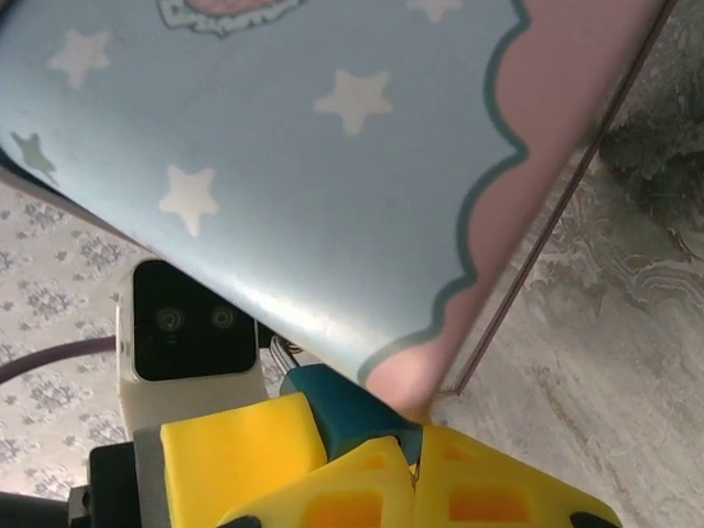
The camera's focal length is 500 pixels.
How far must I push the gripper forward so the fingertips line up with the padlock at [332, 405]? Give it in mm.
7 mm.
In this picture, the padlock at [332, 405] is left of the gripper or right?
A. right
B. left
B
